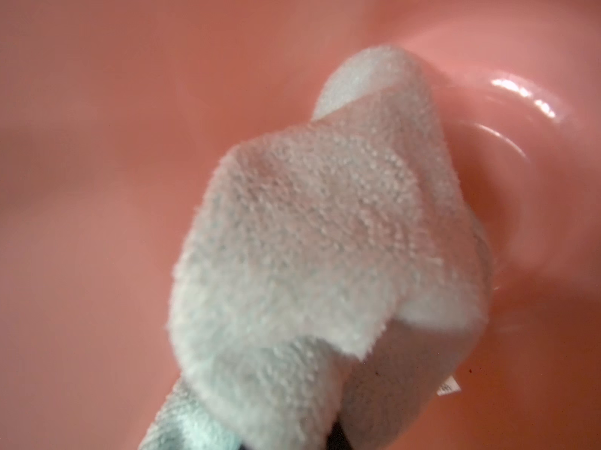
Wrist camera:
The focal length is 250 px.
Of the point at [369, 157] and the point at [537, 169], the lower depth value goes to the point at [369, 157].
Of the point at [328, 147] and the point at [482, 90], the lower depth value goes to the point at [328, 147].
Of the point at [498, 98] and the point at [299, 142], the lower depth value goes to the point at [299, 142].
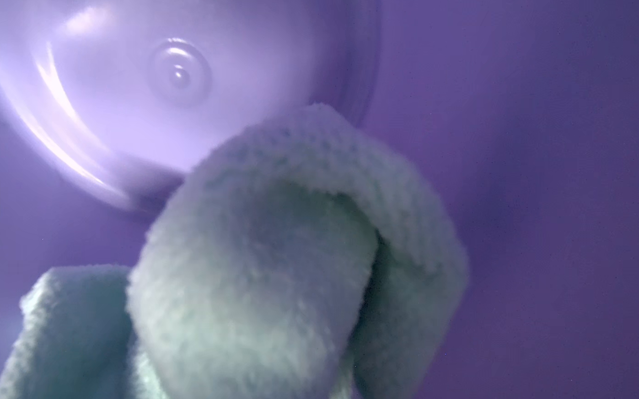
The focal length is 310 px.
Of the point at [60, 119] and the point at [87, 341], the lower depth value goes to the point at [87, 341].
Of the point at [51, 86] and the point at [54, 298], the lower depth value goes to the point at [54, 298].
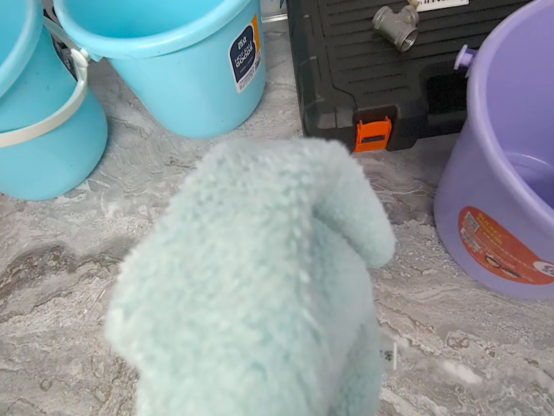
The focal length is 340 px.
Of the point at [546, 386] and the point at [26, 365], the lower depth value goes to the point at [546, 386].
